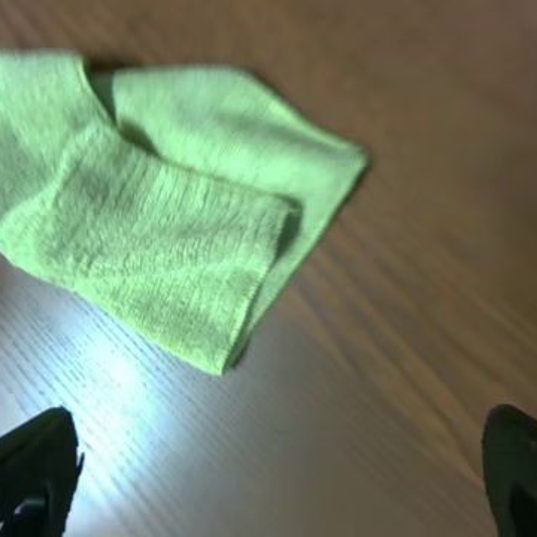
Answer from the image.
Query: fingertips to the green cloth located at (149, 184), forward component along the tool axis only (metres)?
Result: 0.224 metres.
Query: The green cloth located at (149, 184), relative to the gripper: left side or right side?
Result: Left.
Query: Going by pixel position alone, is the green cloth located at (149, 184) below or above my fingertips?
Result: Above.
